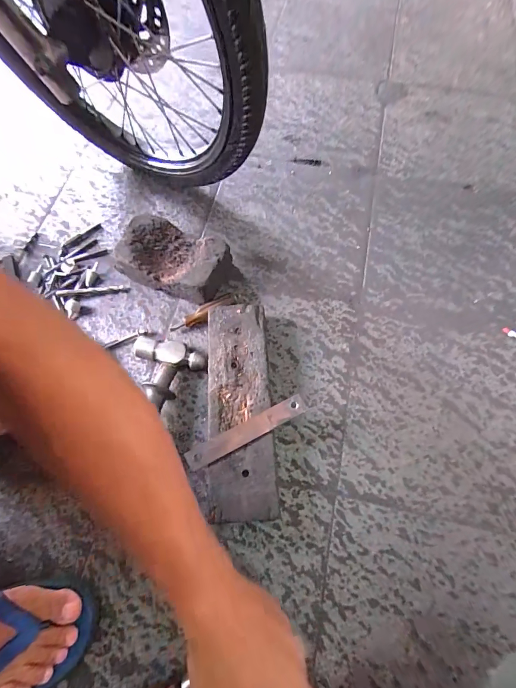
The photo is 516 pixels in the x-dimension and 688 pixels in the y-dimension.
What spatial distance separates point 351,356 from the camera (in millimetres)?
539

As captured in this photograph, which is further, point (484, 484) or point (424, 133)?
point (424, 133)

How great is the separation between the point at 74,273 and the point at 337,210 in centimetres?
48.8

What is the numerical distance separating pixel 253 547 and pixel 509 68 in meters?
1.15

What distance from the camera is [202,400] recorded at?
20.16 inches

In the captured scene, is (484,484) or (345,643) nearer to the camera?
(345,643)

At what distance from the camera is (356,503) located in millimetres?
461

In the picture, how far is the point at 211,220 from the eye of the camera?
0.64 metres

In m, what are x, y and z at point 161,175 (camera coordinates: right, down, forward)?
(-0.179, -0.315, 0.640)

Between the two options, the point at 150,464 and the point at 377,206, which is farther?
the point at 377,206

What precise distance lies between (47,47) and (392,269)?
1.867 feet

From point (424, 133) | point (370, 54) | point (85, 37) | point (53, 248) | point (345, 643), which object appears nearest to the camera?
point (345, 643)

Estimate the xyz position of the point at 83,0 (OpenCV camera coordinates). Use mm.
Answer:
(-204, -400, 400)

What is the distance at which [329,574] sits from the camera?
43.0 cm

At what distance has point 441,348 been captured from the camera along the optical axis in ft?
1.78

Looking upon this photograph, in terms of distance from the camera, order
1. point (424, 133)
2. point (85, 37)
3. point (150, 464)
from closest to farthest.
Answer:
point (150, 464) < point (85, 37) < point (424, 133)

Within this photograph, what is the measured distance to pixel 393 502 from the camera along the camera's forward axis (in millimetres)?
460

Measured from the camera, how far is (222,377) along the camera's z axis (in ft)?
1.59

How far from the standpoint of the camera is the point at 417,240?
616 millimetres

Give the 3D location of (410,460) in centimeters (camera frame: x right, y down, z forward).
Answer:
(21.4, 16.4, 48.1)

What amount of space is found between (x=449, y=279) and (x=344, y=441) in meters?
0.34

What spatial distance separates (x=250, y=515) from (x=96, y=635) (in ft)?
0.74

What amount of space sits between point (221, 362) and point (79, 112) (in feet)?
1.79
